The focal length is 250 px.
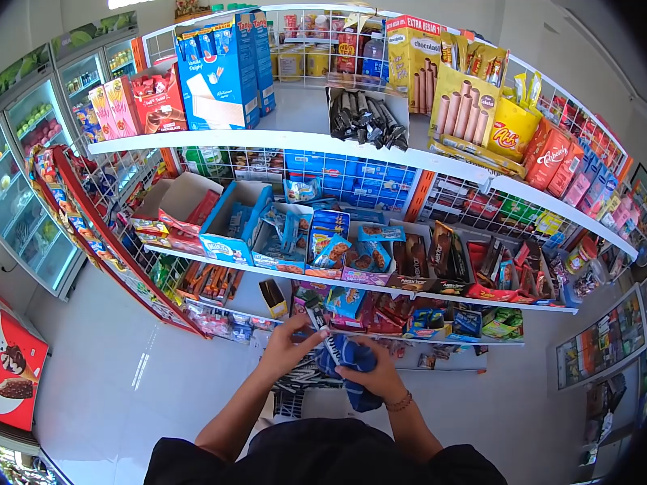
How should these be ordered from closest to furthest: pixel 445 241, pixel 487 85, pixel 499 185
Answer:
pixel 487 85 < pixel 499 185 < pixel 445 241

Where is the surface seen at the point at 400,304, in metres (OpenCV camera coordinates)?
(0.317, 0.251, 0.963)

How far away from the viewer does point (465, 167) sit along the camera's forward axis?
13.33 inches

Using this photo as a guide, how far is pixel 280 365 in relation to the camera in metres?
0.325

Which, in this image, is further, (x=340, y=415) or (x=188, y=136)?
(x=340, y=415)

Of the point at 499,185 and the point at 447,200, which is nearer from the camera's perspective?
the point at 499,185

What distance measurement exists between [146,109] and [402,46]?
0.491 meters

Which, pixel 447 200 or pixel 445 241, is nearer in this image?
pixel 445 241

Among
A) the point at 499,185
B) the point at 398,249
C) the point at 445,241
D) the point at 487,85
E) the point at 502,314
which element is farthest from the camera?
the point at 502,314

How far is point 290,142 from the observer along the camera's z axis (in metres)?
0.349

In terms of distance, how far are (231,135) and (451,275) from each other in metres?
0.612

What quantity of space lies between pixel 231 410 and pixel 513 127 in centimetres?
70.6

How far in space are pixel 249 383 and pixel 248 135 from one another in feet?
1.254

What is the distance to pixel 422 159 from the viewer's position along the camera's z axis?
1.113ft

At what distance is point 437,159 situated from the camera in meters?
0.338

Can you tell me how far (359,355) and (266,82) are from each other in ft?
1.546

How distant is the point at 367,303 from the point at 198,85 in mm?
870

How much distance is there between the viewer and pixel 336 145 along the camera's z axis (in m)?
0.351

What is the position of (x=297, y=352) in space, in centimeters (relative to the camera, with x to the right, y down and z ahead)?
(-3.6, 16.0, 33.6)

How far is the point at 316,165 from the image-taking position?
28.84 inches

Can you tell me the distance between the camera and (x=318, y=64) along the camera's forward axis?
0.570 m

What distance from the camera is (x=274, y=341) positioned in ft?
1.128

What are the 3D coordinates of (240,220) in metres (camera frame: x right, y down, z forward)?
(-0.251, -0.068, 0.723)
